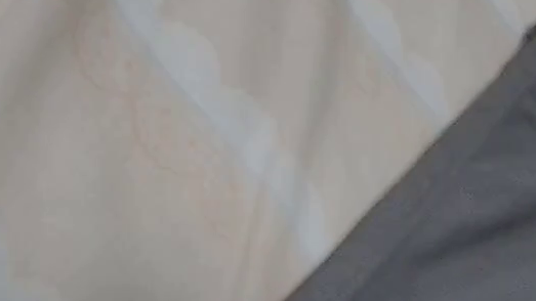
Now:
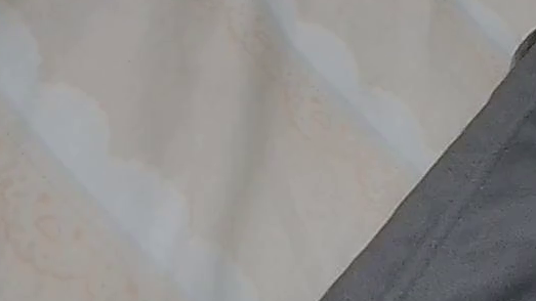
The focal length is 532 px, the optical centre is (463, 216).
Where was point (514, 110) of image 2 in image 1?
[518, 84]
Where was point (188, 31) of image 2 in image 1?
out of view
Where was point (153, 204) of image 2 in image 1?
[250, 125]
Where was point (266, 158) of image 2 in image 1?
[332, 100]
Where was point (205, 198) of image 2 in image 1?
[288, 125]
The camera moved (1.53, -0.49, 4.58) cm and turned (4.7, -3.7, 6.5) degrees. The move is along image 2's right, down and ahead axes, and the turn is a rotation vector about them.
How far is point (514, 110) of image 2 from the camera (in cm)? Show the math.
In image 1: (518, 84)
Lens distortion: small
With the camera's turn undone = (518, 84) rotated by (-4.7, 3.7, -6.5) degrees = (539, 121)
Shift in x = 539 - 514 = 25 px
Pixels from centre = 539 - 463 = 76 px
Depth = (focal length · move right - pixels from centre · move ahead) / shift = (532 · 1.53 - 76 · 4.58) / 25 = (813.96 - 348.08) / 25 = 465.88 / 25 = 18.6 cm
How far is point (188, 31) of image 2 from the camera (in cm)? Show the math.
In image 1: out of view, so can't triangulate
Estimated depth ≈ 13.0 cm
